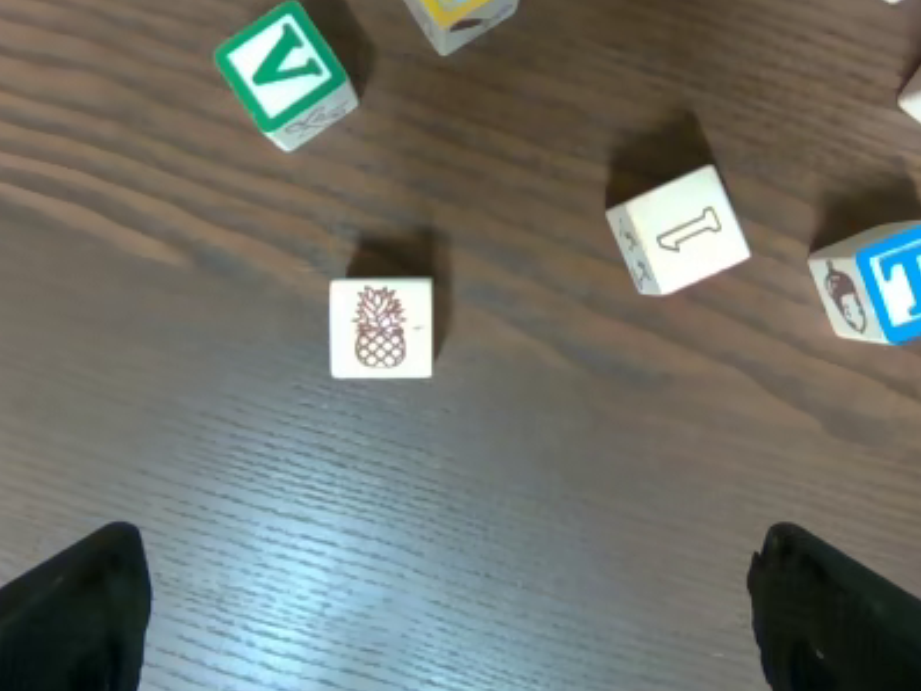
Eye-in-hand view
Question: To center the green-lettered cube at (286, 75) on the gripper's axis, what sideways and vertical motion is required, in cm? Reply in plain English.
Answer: In the gripper's own frame, pointing the fingers straight at the green-lettered cube at (286, 75) calls for a shift of 4.5 centimetres left and 3.6 centimetres up.

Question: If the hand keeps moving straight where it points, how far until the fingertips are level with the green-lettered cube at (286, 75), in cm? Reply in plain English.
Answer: Moving straight along its axis, the tool tip reaches the level of the green-lettered cube at (286, 75) after 15.6 centimetres.

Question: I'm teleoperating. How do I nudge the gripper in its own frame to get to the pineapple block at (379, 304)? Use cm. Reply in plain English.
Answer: Measured from the fingertips in gripper coordinates, the pineapple block at (379, 304) lies 1.8 centimetres left, 2.6 centimetres down and 12.9 centimetres forward.

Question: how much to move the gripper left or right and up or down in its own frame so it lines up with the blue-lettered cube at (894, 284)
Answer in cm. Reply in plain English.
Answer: The alignment correction needed for the blue-lettered cube at (894, 284) in the gripper's own frame is 13.5 centimetres right and 2.0 centimetres down.

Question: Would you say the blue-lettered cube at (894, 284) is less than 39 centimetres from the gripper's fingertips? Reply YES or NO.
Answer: YES

